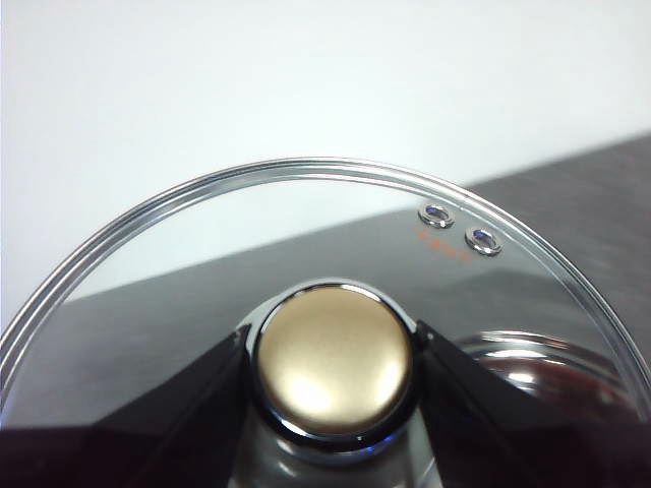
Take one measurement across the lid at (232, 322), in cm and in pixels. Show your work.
Actual size ≈ 23.0 cm
Endpoints: (12, 322), (620, 322)
Size in pixels = 620 − 12 = 608 px
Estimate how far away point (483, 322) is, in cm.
60.0
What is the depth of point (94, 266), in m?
0.20
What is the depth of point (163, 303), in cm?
74.9
